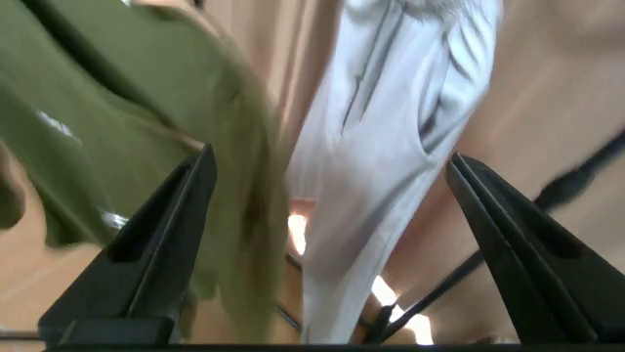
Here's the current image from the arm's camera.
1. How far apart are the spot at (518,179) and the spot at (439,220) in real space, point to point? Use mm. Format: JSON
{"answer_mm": 209}
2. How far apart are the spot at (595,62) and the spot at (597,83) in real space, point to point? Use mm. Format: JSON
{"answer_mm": 34}
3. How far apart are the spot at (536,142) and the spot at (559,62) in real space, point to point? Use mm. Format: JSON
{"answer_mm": 142}
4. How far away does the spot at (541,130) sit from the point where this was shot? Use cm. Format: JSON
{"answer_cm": 56.1}
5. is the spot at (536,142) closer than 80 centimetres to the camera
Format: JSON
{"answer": true}
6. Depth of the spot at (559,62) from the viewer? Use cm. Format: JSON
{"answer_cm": 50.0}
